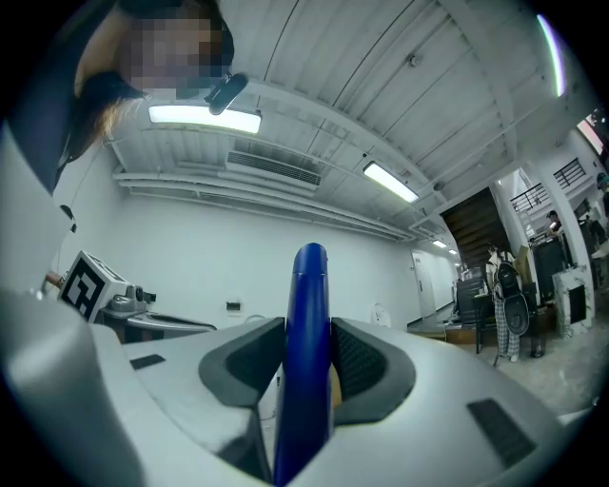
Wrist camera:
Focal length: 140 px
The depth at pixel column 410, row 235 is 3.4 m.
Pixel column 256, row 226 sits 2.3 m from the camera.
Looking through the camera, pixel column 386, row 211 is about 3.0 m away.
From the lens, pixel column 411, row 160 is about 1.7 m away.
Of the two, pixel column 215, row 293 and pixel column 413, row 257, the one nearest the camera is pixel column 215, row 293.
